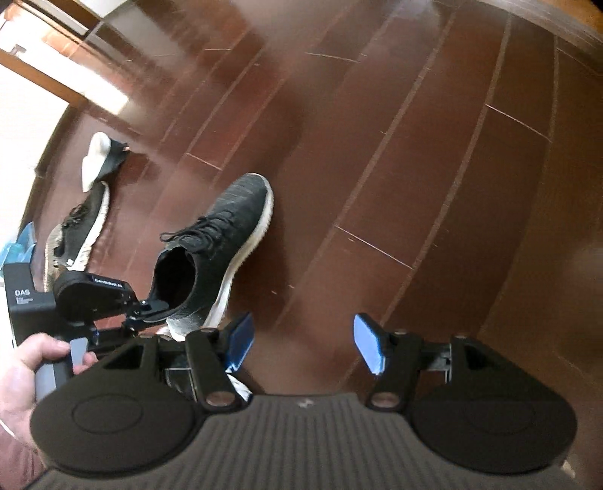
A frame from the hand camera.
<question>Work out how far the reddish-brown wooden plank floor near (x=433, y=158) is from the camera's viewpoint. (in cm) A rough figure will do. Format: JSON</question>
<answer>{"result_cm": 31}</answer>
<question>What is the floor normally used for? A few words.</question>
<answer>Walking and standing on</answer>
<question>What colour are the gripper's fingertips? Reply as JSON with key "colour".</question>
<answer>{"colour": "blue"}</answer>
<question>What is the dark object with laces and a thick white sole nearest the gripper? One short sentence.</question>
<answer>It is a sneaker.</answer>
